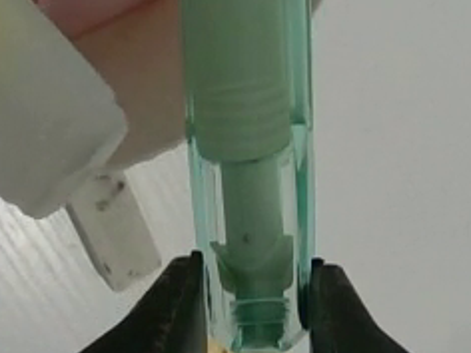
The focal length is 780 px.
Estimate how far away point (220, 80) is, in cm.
14.8
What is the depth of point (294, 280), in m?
0.148
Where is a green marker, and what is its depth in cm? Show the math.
Position in the image: (246, 14)
Opposite edges: (191, 142), (311, 137)
Size in the image = √((311 − 191)² + (142 − 137)²) = 120 px
True size ≈ 2.3 cm
Depth = focal length × true size ÷ size in the image = 780 × 2.3 ÷ 120 = 14.9 cm
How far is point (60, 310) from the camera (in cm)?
27.7
